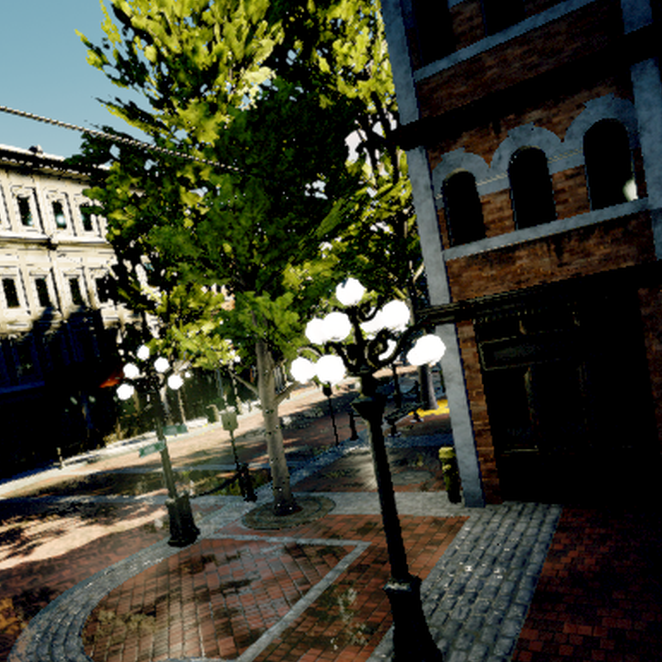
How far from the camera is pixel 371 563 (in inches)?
299

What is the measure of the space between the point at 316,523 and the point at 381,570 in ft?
8.17

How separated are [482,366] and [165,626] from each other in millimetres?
6230

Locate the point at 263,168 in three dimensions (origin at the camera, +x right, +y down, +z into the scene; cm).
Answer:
(-117, -265, 939)

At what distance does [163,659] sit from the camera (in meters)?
5.78

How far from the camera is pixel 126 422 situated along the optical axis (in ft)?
89.9

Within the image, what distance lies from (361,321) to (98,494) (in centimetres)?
1366

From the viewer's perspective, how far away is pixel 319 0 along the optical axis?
1715 centimetres

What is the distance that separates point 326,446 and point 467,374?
8.66m

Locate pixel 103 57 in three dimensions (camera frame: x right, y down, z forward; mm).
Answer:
(-4453, -5269, 10825)

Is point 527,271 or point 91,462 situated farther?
point 91,462

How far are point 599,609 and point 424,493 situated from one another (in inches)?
188

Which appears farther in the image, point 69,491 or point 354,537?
point 69,491

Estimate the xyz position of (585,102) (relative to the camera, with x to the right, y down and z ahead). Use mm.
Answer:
(3404, -3056, 8364)

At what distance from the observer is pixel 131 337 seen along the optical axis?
24591 mm

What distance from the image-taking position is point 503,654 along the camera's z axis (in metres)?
5.09

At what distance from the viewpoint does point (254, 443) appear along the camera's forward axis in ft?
65.6

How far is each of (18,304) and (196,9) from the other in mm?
18306

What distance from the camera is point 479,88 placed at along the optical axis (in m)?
8.96

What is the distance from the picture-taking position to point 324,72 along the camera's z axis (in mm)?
16389

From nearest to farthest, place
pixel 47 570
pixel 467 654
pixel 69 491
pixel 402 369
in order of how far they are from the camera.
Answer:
pixel 467 654
pixel 47 570
pixel 69 491
pixel 402 369

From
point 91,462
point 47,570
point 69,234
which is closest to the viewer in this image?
point 47,570

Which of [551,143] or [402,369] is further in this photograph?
[402,369]
